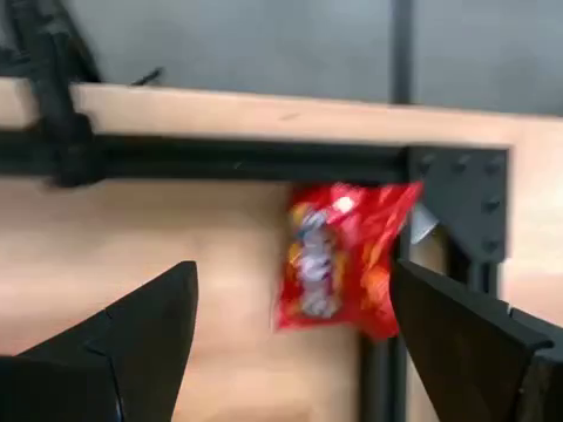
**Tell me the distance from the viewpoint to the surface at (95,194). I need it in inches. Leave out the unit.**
6.9

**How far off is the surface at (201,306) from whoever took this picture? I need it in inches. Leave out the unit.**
7.4

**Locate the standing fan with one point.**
Not in the image

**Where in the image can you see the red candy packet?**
(337,269)

